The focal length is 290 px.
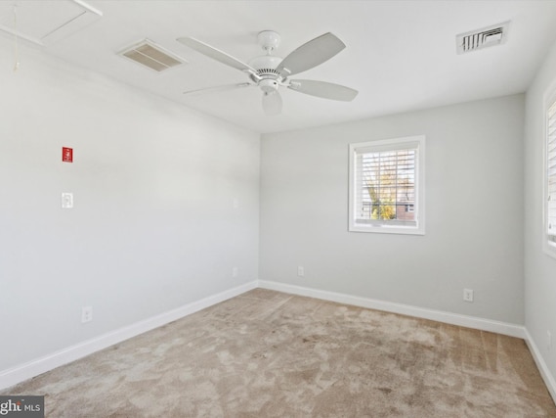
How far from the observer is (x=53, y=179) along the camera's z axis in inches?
91.5

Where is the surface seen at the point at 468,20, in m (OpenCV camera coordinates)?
(1.16, -1.14, 1.70)

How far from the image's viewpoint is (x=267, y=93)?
2.07m

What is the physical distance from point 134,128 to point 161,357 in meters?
2.11

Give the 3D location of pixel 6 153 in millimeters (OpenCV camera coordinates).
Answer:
(-1890, -389, 2088)

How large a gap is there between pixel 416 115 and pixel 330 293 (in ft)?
8.14

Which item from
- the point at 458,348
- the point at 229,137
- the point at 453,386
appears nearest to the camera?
the point at 453,386

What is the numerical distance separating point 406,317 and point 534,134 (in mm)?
2201

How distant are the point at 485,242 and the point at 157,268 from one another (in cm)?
344

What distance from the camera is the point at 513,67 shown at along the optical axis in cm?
224

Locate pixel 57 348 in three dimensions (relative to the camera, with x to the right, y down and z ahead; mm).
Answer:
(-1739, 1103, 2348)

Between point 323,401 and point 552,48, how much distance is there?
9.40 ft

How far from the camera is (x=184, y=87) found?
9.28 feet

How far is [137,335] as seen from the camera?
2.87m

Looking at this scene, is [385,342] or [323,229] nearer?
[385,342]

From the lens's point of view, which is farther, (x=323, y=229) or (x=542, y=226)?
(x=323, y=229)

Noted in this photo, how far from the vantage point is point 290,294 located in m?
4.17

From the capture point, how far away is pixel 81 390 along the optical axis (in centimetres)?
203

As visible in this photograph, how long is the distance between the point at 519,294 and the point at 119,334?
12.7 ft

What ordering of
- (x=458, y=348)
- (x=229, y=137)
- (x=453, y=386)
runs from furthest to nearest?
(x=229, y=137)
(x=458, y=348)
(x=453, y=386)

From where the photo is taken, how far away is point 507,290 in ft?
9.19

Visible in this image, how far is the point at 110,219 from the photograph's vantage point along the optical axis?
2695 mm

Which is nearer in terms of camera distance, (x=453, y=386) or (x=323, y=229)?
(x=453, y=386)
